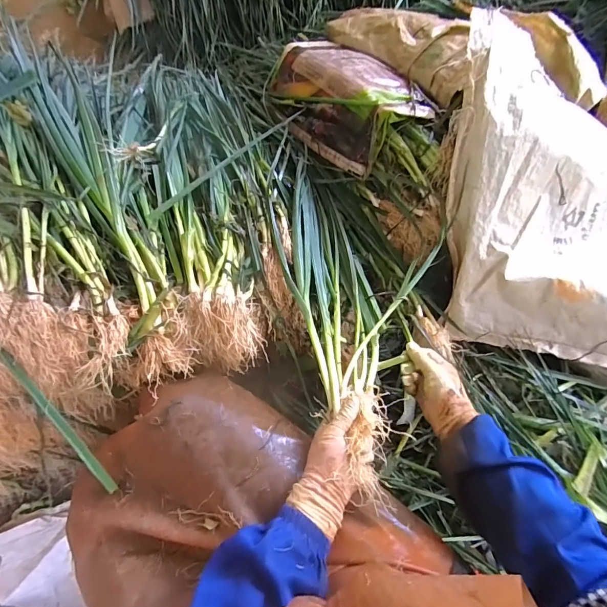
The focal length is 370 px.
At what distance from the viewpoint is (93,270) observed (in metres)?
0.509

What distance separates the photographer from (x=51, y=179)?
0.545 meters

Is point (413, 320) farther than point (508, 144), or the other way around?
point (413, 320)

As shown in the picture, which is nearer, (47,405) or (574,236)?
(47,405)

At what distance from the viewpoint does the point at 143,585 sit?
0.442 metres

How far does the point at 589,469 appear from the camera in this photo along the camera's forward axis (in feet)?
1.981

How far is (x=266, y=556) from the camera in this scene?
1.186ft

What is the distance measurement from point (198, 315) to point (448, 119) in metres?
0.548

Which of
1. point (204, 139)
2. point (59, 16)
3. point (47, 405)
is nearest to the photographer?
point (47, 405)

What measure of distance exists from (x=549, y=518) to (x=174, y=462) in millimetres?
425

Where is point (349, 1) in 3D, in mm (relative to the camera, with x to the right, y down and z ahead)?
(143, -941, 1161)

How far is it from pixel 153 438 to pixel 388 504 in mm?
311

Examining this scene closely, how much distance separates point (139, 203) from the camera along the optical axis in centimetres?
61.8

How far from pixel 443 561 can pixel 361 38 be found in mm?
967

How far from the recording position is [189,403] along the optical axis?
49.5 cm

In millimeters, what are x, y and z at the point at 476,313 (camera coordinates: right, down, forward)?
(326, 20, 700)

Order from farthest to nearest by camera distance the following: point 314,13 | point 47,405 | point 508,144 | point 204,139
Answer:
point 314,13 > point 204,139 > point 508,144 > point 47,405

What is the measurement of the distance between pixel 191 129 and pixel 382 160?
364 mm

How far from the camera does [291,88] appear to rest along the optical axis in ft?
2.656

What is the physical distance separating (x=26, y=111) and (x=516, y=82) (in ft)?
2.575

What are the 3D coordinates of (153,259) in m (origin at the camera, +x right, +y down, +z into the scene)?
(-0.221, -0.065, 0.548)

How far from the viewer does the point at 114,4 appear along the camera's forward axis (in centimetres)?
132.7

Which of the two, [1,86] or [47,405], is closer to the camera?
[47,405]
